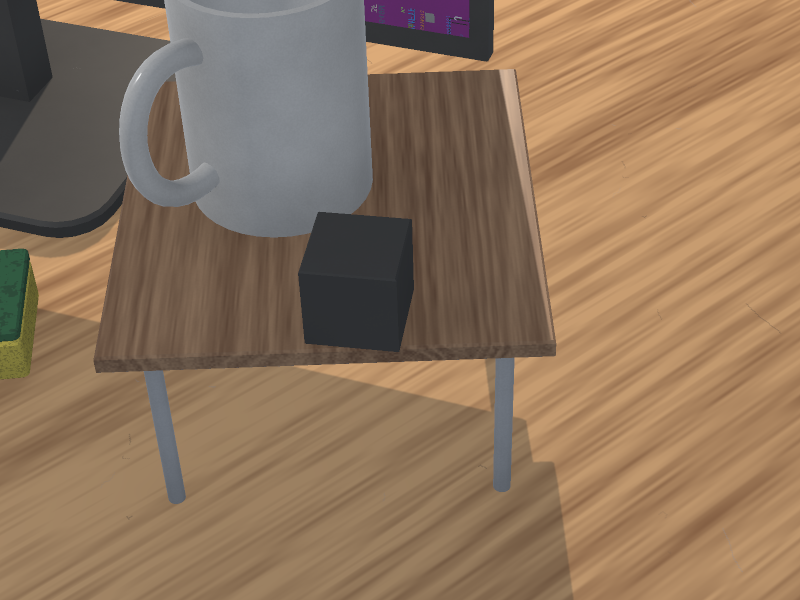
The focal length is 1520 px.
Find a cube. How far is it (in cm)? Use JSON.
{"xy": [357, 281], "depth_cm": 51.3}
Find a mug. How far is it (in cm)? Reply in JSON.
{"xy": [259, 112], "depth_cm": 54.5}
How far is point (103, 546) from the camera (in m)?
0.59
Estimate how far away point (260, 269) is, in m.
0.57
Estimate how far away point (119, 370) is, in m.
0.54
